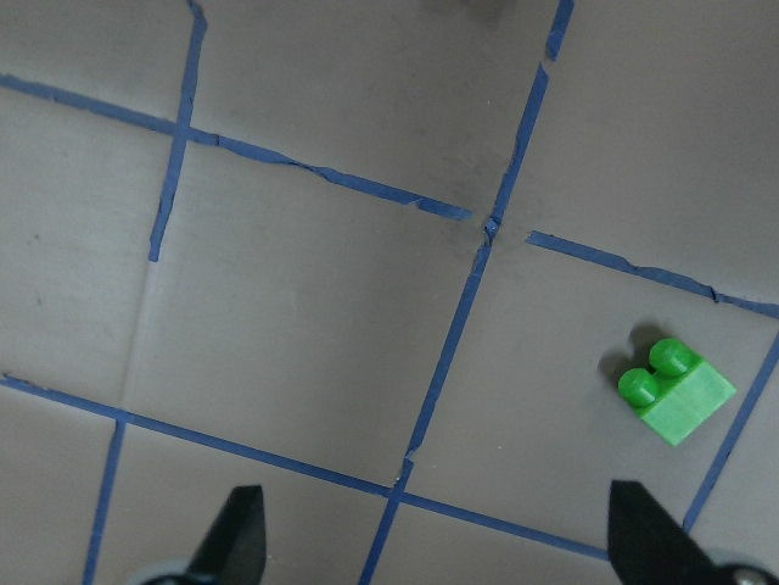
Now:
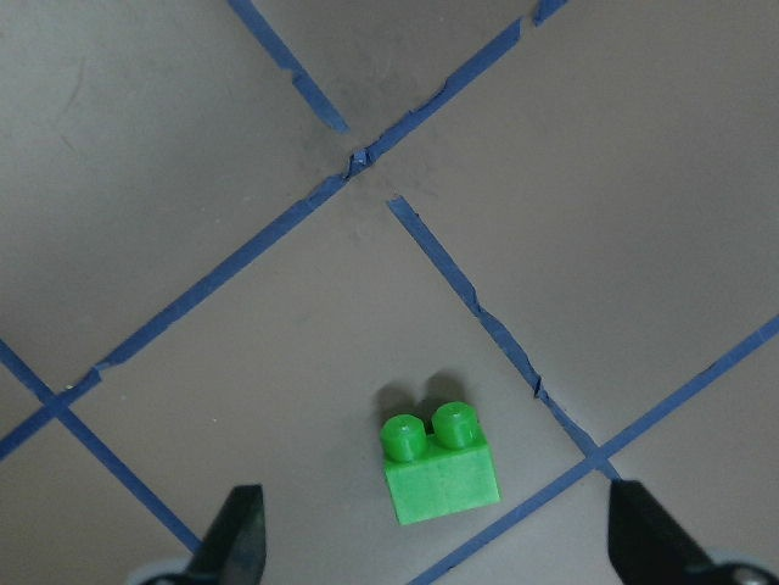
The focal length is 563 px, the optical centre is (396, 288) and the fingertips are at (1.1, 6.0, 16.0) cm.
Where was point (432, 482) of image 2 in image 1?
[679, 406]
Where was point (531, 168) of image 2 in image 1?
[612, 153]
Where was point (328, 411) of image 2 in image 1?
[572, 399]
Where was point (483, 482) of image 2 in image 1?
[716, 384]
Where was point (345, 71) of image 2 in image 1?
[447, 178]
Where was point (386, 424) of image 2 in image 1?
[619, 385]
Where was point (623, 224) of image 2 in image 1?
[705, 144]
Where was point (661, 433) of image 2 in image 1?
out of view
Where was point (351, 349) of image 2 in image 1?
[562, 349]
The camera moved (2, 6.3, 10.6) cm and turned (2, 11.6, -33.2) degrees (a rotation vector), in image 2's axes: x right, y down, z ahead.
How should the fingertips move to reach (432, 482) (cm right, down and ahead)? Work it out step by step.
Match in image 1: (679, 406)
Lens distortion: small
Without the rotation = (679, 406) rotated by (-2, -11.6, 33.2) degrees = (448, 516)
Shift in y = 516 - 482 = 34 px
Pixels from centre = 516 - 288 = 228 px
Depth = (focal length × move down - pixels from centre × move ahead) / shift = (563 × 6.3 - 228 × 10.6) / 34 = (3546.9 - 2416.8) / 34 = 1130.1 / 34 = 33.2 cm
Right of the camera = (x - centre x) × depth / focal length = (432 - 396) × 33.2 / 563 = 2.1 cm
Down from the camera = (y - centre y) × depth / focal length = (482 - 288) × 33.2 / 563 = 11.4 cm
Offset = (right, down, depth) - fingertips = (2.1, 11.4, 33.2) - (1.1, 6.0, 16.0) = (1.0, 5.4, 17.2) cm
Is that point where the fingertips would close? no
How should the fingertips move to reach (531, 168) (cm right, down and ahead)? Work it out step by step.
Match in image 1: (612, 153)
Lens distortion: small
Without the rotation = (612, 153) rotated by (-2, -11.6, 33.2) degrees = (524, 280)
Shift in y = 280 - 168 = 112 px
Pixels from centre = 280 - 288 = -8 px
Depth = (focal length × move down - pixels from centre × move ahead) / shift = (563 × 6.3 - (-8) × 10.6) / 112 = (3546.9 - (-84.8)) / 112 = 3631.7 / 112 = 32.4 cm
Right of the camera = (x - centre x) × depth / focal length = (531 - 396) × 32.4 / 563 = 7.8 cm
Down from the camera = (y - centre y) × depth / focal length = (168 - 288) × 32.4 / 563 = -6.9 cm
Offset = (right, down, depth) - fingertips = (7.8, -6.9, 32.4) - (1.1, 6.0, 16.0) = (6.7, -12.9, 16.4) cm
Is that point where the fingertips would close? no
